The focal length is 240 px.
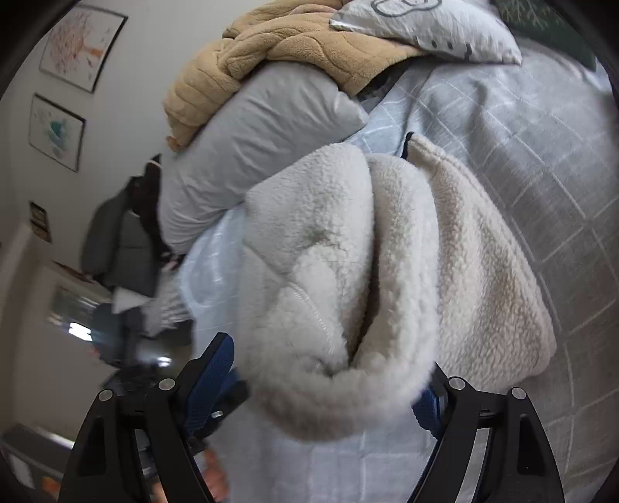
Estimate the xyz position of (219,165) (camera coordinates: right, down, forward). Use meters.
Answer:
(-0.204, -0.239, 0.472)

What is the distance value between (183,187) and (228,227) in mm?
182

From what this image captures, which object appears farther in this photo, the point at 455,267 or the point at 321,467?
the point at 321,467

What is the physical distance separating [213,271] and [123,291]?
3.403 ft

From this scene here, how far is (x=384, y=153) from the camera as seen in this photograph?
324mm

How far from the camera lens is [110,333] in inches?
44.81

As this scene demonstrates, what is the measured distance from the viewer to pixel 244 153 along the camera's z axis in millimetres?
435

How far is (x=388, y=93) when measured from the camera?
1.191ft

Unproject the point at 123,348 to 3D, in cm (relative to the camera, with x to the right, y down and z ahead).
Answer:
(-133.8, 54.6, 124.8)

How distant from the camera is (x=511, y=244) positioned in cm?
12.8

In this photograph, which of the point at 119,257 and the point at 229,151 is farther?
the point at 119,257

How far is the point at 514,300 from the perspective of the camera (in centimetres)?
11.4

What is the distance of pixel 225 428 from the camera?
0.362m

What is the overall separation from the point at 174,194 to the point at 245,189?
0.268m

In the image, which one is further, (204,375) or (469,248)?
(469,248)

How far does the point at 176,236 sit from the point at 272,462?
710 mm

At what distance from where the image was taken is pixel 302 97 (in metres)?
0.332

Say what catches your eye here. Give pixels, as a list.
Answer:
- fleece garment (348,279)
